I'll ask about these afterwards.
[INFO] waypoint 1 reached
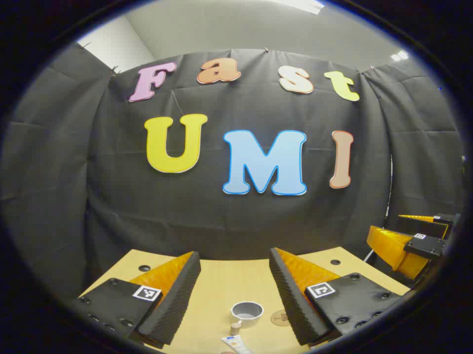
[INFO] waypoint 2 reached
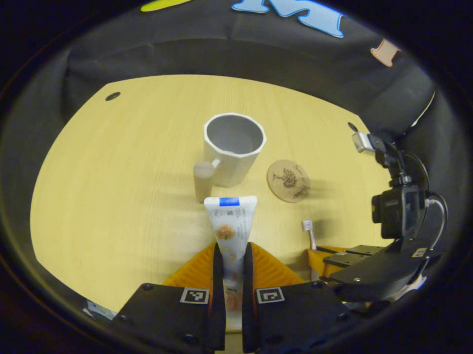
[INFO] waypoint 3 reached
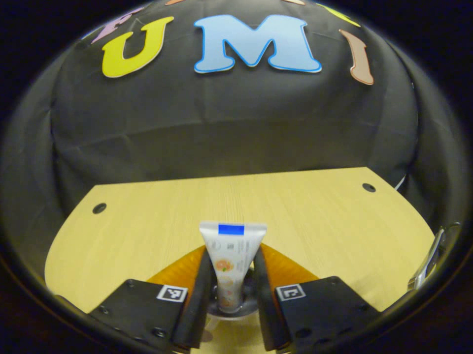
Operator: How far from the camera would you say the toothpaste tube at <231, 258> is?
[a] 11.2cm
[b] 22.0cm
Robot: [a] 11.2cm
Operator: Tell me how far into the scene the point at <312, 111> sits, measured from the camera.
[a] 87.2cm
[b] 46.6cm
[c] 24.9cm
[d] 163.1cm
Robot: [b] 46.6cm
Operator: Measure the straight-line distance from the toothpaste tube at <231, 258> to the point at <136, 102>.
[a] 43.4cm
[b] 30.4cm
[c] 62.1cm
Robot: [c] 62.1cm
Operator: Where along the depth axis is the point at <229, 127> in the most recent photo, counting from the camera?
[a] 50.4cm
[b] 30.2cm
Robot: [a] 50.4cm
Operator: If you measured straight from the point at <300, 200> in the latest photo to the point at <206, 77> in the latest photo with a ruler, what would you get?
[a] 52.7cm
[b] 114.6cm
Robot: [a] 52.7cm
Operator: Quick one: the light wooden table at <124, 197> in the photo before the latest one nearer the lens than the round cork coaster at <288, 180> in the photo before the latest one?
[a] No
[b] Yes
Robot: [b] Yes
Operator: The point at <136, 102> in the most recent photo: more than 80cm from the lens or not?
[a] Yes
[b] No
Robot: [b] No
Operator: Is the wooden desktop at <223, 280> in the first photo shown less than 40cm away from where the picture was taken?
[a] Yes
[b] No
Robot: [b] No
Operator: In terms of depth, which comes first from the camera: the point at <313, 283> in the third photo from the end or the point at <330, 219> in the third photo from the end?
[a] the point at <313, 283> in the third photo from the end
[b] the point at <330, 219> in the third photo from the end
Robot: [a] the point at <313, 283> in the third photo from the end
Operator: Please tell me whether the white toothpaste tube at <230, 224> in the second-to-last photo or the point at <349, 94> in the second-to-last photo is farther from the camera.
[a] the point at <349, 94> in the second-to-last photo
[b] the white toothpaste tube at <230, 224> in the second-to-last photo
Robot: [a] the point at <349, 94> in the second-to-last photo
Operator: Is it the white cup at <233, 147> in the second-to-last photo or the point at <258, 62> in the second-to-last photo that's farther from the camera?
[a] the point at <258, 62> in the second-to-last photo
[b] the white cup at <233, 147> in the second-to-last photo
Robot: [a] the point at <258, 62> in the second-to-last photo
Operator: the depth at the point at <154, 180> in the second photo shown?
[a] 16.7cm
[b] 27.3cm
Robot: [b] 27.3cm
